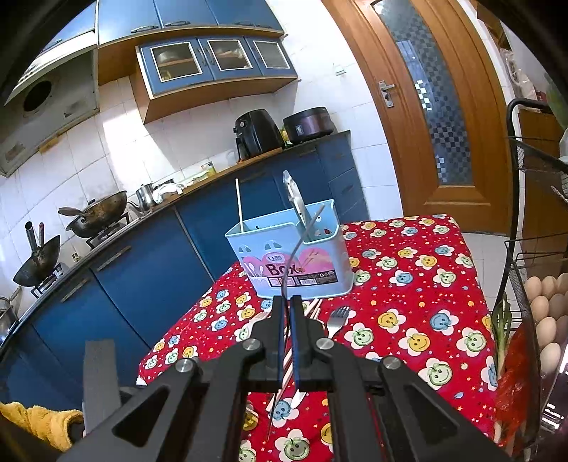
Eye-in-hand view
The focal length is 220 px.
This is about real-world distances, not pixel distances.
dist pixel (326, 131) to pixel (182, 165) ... 935 millimeters
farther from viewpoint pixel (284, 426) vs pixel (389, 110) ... pixel (389, 110)
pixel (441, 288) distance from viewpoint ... 254 millimeters
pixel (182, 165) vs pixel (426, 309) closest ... pixel (426, 309)
